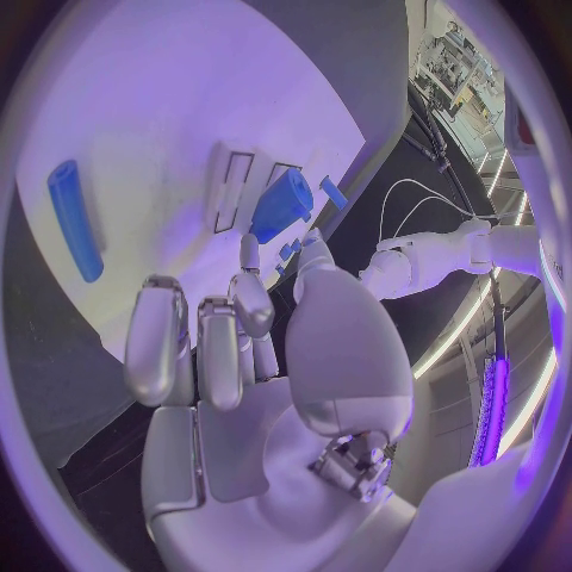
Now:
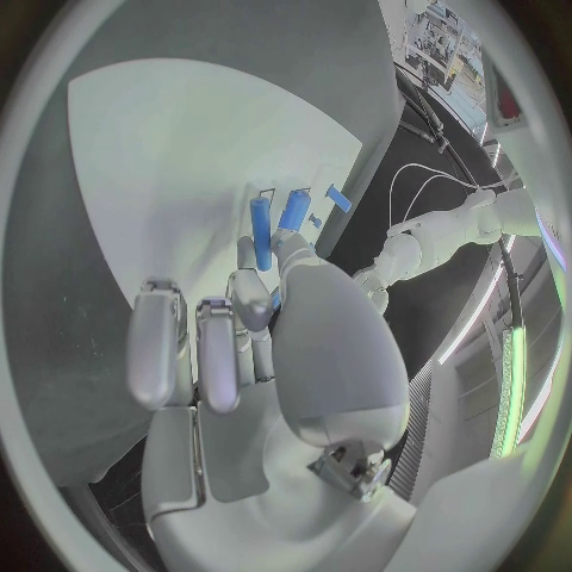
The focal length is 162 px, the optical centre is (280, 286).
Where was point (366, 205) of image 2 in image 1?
[357, 212]
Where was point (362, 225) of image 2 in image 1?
[351, 232]
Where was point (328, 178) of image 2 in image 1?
[323, 166]
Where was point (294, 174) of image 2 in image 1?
[285, 147]
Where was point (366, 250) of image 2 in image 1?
[352, 262]
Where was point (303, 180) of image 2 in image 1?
[295, 159]
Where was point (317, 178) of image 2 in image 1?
[311, 162]
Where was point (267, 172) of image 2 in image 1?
[248, 131]
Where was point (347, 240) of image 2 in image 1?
[334, 244]
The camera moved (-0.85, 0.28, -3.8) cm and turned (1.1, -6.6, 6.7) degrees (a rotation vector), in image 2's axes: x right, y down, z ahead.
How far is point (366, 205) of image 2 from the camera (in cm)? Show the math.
Same point in image 1: (357, 212)
Lens distortion: too large to triangulate
Estimated depth: about 65.4 cm
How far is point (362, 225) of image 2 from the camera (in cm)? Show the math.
Same point in image 1: (351, 232)
Lens distortion: too large to triangulate
Estimated depth: about 69.7 cm
